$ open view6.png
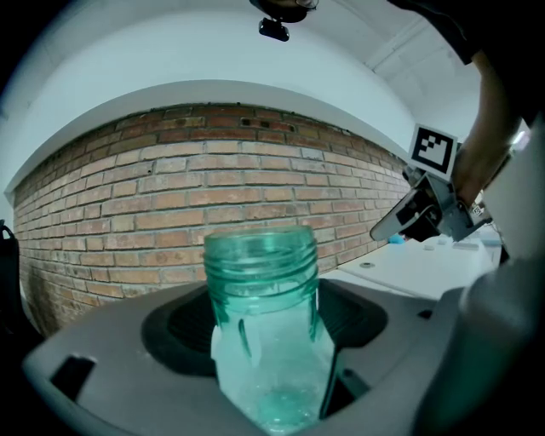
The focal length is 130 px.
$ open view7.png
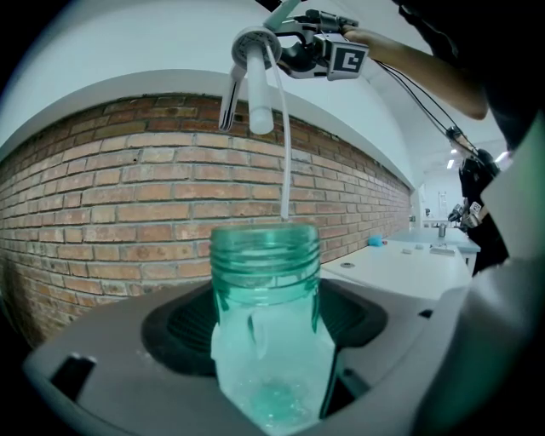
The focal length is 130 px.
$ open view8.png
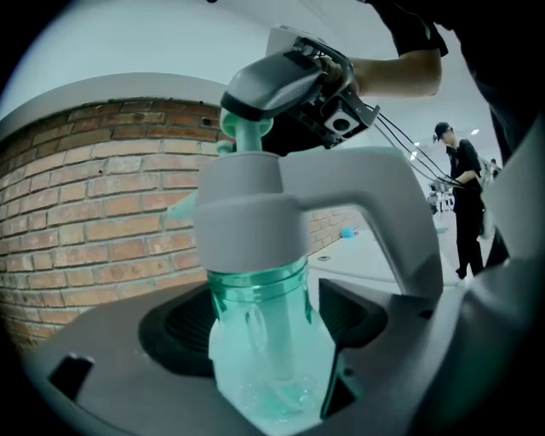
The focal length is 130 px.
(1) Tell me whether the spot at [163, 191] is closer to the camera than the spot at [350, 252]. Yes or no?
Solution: yes
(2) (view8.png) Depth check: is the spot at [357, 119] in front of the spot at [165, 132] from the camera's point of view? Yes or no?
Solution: yes
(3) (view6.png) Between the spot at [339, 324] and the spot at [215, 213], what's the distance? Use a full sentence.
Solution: A string stretched from the spot at [339, 324] to the spot at [215, 213] would measure 39.5cm.
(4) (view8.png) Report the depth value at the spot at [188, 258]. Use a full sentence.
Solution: The depth at the spot at [188, 258] is 32.5cm.
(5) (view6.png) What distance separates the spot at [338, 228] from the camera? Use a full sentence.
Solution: The estimated depth of the spot at [338, 228] from the camera is 53.2cm.
